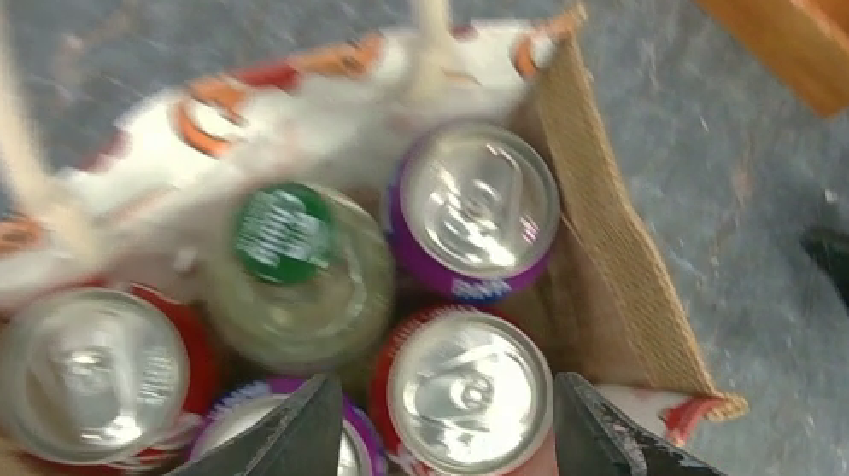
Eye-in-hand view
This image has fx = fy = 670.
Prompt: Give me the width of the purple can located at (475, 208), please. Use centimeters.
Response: 5.9 centimeters

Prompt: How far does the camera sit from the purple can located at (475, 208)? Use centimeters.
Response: 23.0 centimeters

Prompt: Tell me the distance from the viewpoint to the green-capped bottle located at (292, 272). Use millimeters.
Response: 163 millimeters

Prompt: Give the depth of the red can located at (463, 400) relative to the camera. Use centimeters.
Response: 21.8 centimeters

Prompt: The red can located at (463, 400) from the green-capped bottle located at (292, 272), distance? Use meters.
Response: 0.080 meters

